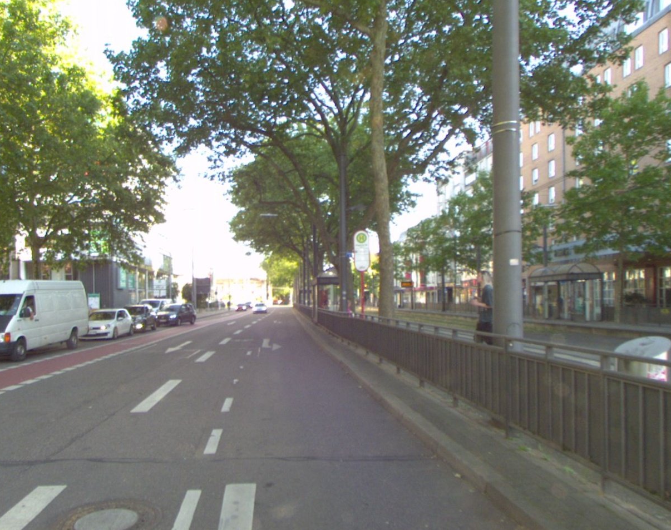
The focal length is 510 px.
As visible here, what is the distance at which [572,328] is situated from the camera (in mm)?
25254

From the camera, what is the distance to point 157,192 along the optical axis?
36352mm

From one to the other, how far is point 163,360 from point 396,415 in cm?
951

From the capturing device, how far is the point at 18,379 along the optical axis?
34.6 ft

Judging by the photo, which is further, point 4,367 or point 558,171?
point 558,171

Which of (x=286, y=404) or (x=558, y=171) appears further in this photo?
(x=558, y=171)

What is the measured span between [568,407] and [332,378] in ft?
22.4

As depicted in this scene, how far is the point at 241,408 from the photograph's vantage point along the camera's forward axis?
7635 millimetres

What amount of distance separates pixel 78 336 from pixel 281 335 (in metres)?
9.25

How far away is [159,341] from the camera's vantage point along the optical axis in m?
21.0

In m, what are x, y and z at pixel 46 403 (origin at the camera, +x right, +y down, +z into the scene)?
(-5.07, 2.40, 7.96)

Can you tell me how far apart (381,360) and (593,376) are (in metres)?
6.93

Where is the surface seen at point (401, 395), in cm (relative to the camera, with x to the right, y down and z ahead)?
(94, 205, 804)

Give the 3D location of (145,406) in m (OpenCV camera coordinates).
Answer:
(-3.12, 2.29, 7.66)

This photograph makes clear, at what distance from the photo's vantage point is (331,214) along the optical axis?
50496mm

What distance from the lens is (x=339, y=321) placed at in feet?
55.8

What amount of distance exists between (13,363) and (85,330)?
5267 millimetres

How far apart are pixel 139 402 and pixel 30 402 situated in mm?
1993

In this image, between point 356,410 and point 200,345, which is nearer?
point 356,410

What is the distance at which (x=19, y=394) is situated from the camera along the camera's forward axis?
870cm

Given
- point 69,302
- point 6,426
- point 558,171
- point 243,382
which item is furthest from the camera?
point 558,171

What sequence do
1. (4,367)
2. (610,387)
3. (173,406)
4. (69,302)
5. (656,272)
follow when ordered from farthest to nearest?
(656,272) → (69,302) → (4,367) → (173,406) → (610,387)

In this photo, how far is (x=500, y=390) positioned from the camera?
17.3 feet
